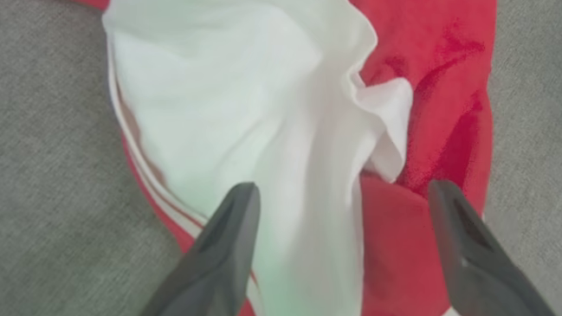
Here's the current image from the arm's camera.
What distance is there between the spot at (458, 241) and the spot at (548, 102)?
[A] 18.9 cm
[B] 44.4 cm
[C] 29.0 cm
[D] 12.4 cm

A

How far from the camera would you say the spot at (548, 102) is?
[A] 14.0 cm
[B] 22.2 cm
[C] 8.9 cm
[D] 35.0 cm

B

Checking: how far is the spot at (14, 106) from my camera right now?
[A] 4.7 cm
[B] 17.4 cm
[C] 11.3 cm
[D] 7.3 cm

B

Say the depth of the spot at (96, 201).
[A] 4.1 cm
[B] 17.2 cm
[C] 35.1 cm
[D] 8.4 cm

B

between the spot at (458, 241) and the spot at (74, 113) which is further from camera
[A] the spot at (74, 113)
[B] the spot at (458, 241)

A

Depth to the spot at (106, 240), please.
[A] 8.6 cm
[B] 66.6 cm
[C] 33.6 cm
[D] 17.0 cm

D

